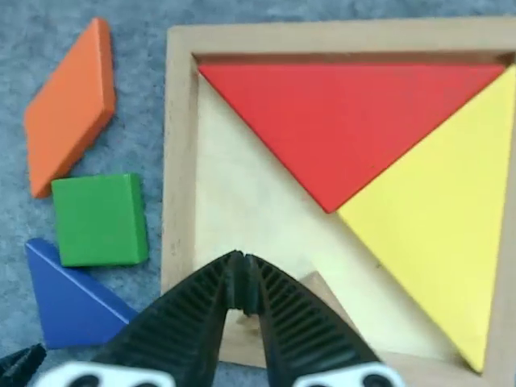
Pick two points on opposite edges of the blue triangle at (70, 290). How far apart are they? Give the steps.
True size ≈ 2.8 cm
Endpoints: (41, 326), (87, 271)
Size in pixels = √((87 - 41)² + (326 - 271)²) = 72 px
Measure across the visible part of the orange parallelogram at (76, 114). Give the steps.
True size ≈ 2.7 cm
Endpoints: (41, 88), (100, 131)
Size in pixels = √((100 - 41)² + (131 - 88)²) = 73 px
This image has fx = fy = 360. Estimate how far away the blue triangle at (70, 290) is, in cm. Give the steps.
Distance = focal length × true size / size in pixels = 360 × 2.8 / 72 = 14.0 cm
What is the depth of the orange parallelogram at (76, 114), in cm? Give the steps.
Distance = focal length × true size / size in pixels = 360 × 2.7 / 73 = 13.3 cm
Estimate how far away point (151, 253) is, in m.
0.144
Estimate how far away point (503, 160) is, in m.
0.107
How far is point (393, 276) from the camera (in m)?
0.116
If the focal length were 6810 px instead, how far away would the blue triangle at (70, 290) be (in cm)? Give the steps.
Distance = focal length × true size / size in pixels = 6810 × 2.8 / 72 = 264.8 cm
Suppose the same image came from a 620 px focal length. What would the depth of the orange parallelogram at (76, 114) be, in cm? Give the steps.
Distance = focal length × true size / size in pixels = 620 × 2.7 / 73 = 22.9 cm
